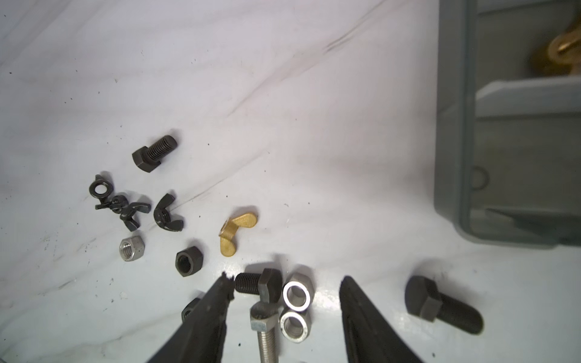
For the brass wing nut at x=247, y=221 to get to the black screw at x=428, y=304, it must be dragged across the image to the right.
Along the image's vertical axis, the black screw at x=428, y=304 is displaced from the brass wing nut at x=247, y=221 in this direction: down.
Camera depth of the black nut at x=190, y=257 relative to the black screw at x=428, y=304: farther.
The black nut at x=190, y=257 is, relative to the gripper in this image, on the left.
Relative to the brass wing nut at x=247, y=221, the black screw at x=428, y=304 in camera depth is closer.
